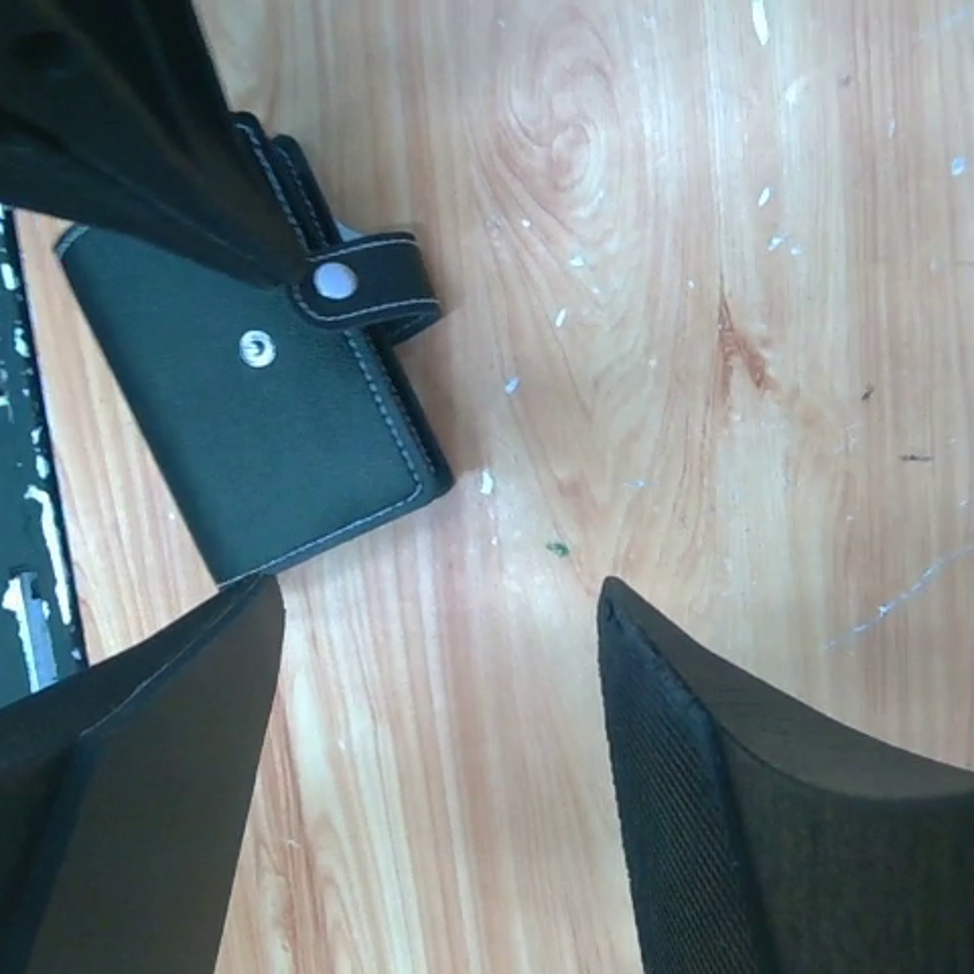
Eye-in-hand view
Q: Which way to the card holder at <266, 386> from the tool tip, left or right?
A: left
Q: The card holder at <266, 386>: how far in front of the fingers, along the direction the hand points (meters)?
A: approx. 0.076 meters
